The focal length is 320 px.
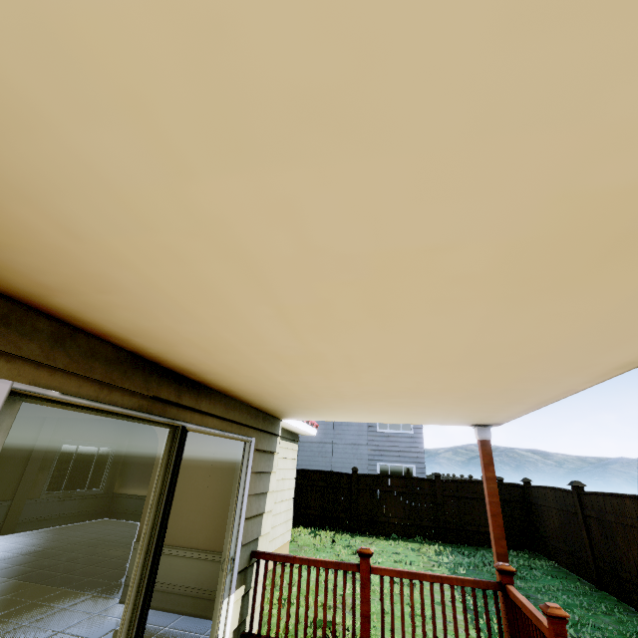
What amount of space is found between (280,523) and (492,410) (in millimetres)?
6889

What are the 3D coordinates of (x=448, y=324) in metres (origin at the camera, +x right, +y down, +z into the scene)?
(0.59, 0.03, 1.46)

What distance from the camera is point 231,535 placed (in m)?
3.40

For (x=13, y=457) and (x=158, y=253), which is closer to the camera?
(x=158, y=253)

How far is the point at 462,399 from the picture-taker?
9.50 ft

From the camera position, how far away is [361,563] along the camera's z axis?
355cm

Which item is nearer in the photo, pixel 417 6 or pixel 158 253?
pixel 417 6

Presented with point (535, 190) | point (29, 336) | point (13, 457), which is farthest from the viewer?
point (13, 457)

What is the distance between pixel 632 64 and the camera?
0.52 metres

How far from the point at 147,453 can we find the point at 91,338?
10517 mm

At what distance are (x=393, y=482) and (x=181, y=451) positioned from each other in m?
11.8

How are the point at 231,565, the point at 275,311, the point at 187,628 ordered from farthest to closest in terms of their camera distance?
the point at 187,628 → the point at 231,565 → the point at 275,311

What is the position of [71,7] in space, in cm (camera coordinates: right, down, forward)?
(-38, -48, 50)

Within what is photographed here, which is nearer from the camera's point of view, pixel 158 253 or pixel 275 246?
pixel 275 246

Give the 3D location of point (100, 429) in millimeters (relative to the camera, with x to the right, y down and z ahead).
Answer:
(-6699, 3372, 9766)

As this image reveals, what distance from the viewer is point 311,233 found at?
0.95m

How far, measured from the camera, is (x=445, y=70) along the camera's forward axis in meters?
0.54

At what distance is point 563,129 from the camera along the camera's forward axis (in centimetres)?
62

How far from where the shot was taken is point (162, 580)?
436 centimetres

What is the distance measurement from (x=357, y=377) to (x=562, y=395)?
166cm

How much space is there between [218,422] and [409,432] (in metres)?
16.7

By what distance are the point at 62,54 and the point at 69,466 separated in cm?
1149

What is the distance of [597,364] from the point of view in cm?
183
